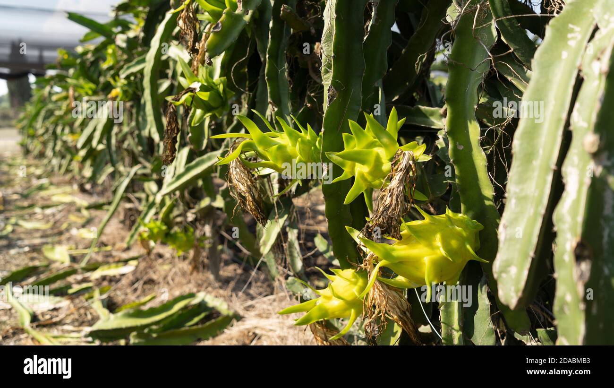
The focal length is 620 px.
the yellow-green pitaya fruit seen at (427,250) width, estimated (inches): 4
